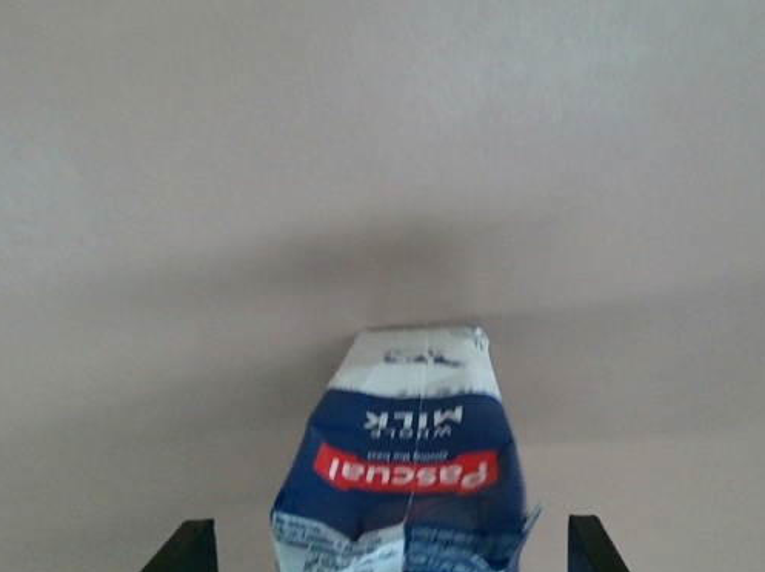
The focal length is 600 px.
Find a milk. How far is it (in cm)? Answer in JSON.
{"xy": [405, 500], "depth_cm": 15.6}
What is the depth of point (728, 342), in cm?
33.1
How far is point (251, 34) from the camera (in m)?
0.294
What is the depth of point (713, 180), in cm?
30.8
